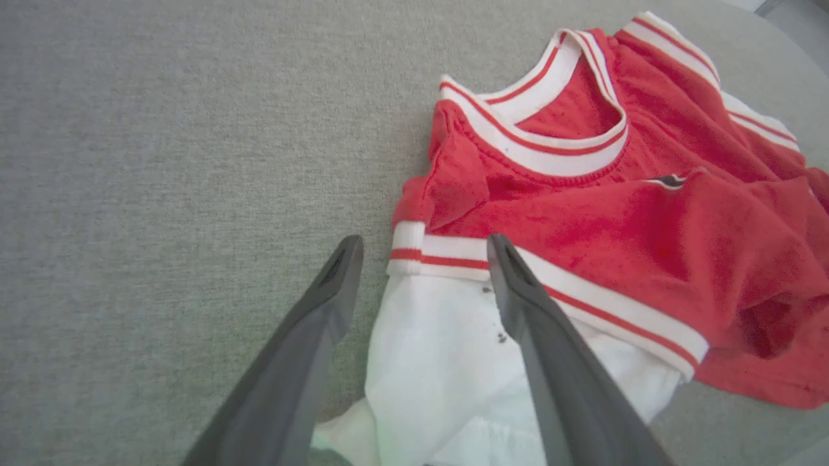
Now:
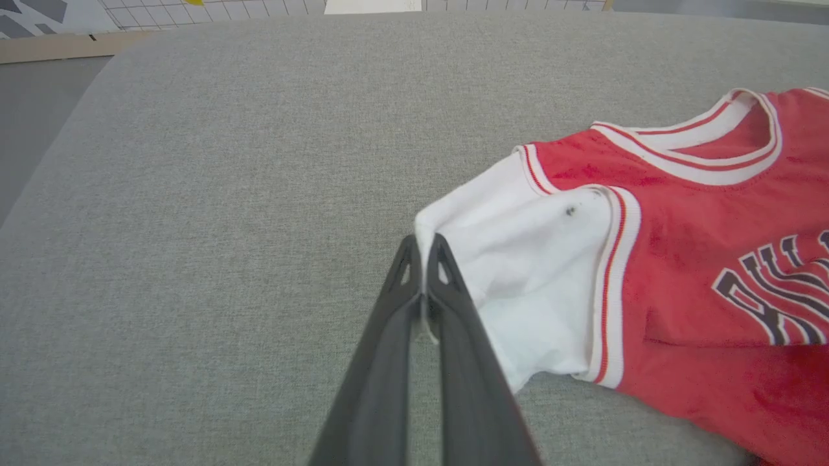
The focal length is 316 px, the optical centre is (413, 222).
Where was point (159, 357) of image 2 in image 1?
out of view
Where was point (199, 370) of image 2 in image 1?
out of view
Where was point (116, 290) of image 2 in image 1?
out of view
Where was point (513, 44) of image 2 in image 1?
out of view
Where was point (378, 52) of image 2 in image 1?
out of view
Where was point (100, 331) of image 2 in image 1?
out of view
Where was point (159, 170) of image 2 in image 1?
out of view
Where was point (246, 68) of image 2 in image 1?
out of view
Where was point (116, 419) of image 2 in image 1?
out of view
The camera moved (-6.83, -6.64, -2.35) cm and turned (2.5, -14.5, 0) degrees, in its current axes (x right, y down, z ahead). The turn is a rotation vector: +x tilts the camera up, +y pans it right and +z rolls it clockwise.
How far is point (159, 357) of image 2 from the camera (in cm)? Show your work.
Same point in image 1: out of view, so can't triangulate
Depth by eye ≈ 16.4 cm
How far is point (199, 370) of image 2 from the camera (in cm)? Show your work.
Same point in image 1: out of view, so can't triangulate
Depth by eye ≈ 16.1 cm
